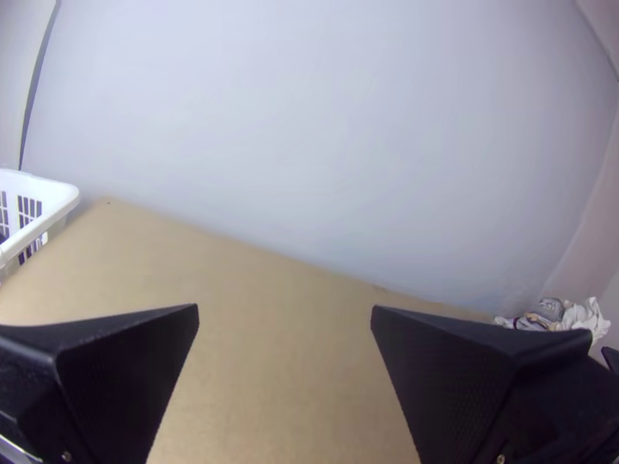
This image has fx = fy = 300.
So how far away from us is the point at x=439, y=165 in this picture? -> ~25.3 inches
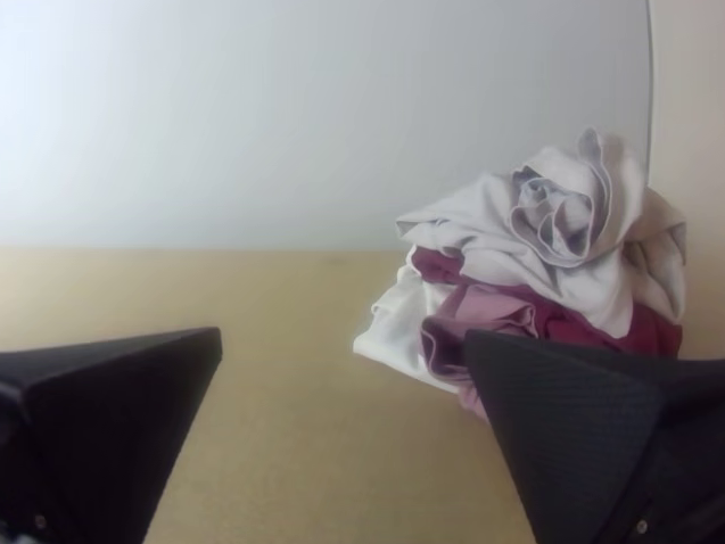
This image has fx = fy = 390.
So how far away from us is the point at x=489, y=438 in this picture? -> ~9.6 inches
